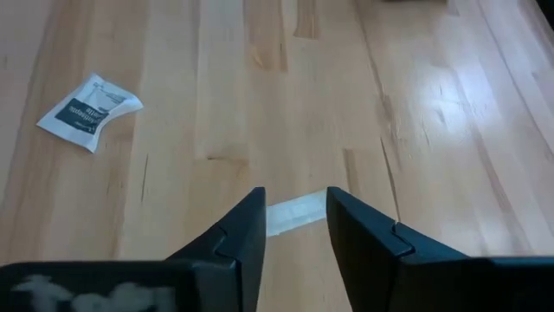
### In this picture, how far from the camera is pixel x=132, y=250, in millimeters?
188 mm

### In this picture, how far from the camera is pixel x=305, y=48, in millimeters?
296 mm

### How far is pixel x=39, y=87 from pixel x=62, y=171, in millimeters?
71 mm

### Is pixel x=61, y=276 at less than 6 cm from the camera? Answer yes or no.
Yes

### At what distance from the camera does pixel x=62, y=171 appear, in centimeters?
19.5 cm

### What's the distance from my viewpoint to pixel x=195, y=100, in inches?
9.5 in

